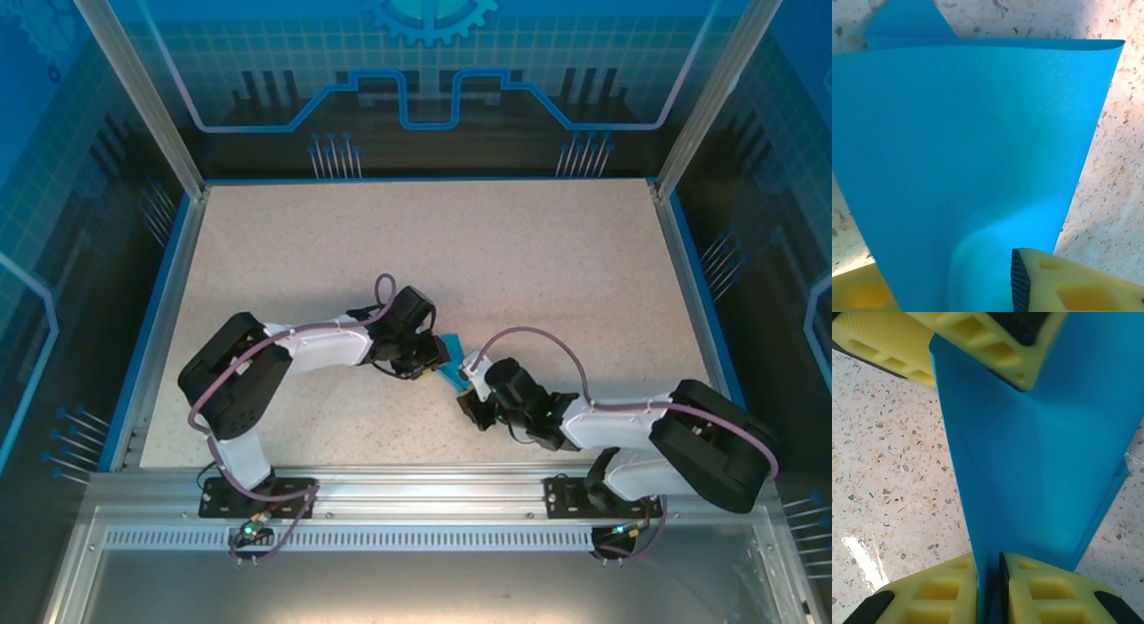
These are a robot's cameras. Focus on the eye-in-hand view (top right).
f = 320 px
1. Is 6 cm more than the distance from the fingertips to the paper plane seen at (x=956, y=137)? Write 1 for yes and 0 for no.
1
